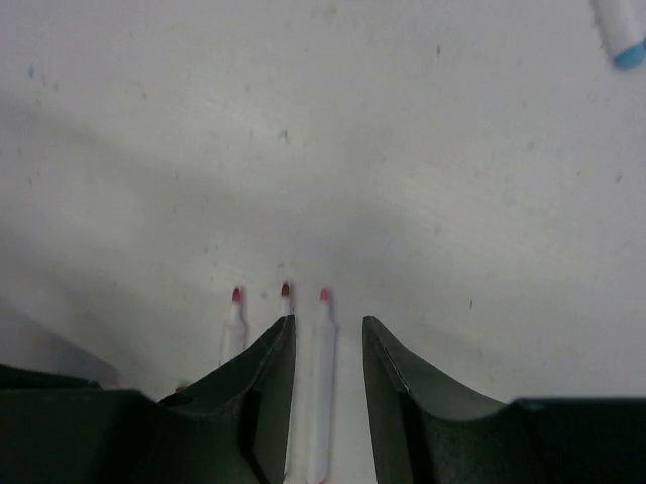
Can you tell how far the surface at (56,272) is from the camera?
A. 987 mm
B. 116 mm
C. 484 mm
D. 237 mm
D
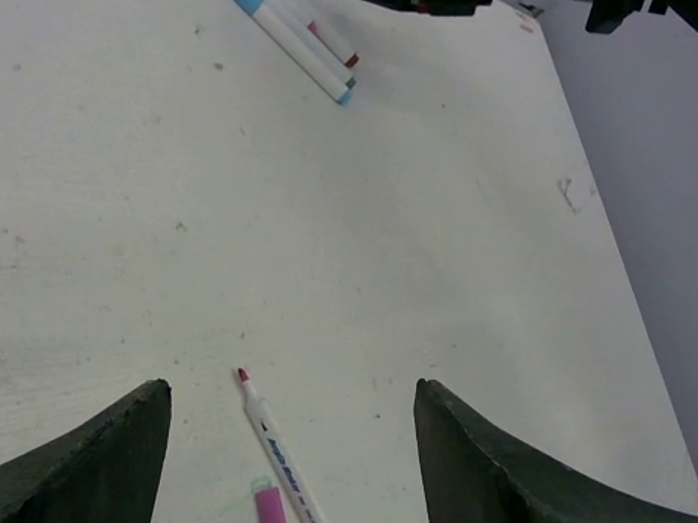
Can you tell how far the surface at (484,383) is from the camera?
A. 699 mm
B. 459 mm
B
